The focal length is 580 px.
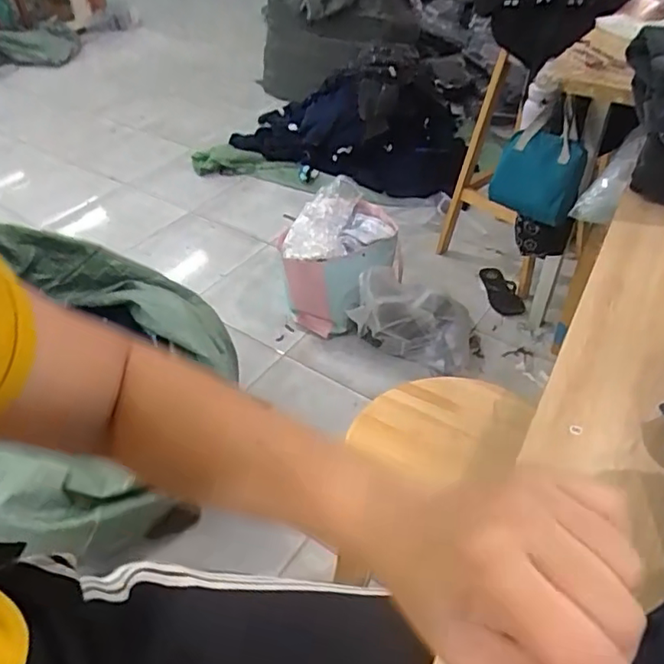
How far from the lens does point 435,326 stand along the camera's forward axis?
156.2cm

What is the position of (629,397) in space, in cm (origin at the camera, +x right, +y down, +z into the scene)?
(29.0, 6.4, 56.5)

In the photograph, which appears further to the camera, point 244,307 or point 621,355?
point 244,307

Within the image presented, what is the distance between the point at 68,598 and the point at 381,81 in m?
2.30

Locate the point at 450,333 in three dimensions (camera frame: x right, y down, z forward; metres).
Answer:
(0.321, 0.003, 1.580)

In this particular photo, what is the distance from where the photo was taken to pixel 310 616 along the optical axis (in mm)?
463

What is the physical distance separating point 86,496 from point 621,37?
140.9 centimetres

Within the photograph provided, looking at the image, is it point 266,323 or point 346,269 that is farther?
point 266,323

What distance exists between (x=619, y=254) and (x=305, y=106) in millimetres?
2267

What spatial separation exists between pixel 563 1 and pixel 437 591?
156.6 centimetres

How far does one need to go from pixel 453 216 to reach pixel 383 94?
24.21 inches

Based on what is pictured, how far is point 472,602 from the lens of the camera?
0.672 ft

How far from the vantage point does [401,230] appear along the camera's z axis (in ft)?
7.11

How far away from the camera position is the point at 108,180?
8.871 feet

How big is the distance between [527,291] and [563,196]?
57.6 cm

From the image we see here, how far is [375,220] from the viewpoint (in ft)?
5.74

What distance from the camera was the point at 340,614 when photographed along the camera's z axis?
47.1 centimetres

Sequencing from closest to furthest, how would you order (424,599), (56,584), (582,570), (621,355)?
(582,570)
(424,599)
(56,584)
(621,355)

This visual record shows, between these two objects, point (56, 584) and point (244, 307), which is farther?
point (244, 307)

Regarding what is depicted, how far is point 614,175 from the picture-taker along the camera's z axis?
119.3cm

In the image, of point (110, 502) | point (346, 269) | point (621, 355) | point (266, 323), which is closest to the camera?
point (621, 355)

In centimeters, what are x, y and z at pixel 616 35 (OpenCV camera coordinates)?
(59.4, -61.9, 121.4)

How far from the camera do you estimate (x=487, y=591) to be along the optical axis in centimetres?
19.8
